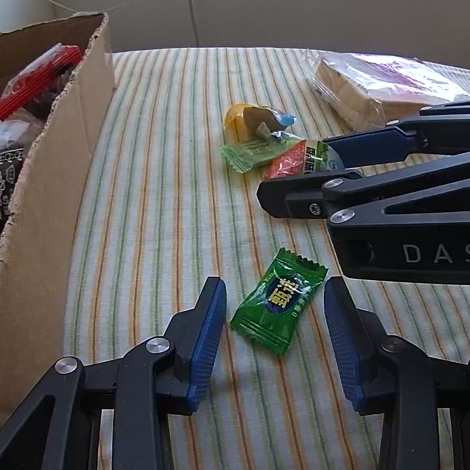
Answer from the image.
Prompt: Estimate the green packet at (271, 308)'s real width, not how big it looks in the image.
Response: About 0.021 metres

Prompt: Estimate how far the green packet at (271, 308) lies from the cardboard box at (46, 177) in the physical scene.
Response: About 0.102 metres

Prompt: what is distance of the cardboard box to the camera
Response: About 0.095 metres

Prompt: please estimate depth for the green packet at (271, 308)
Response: About 0.120 metres

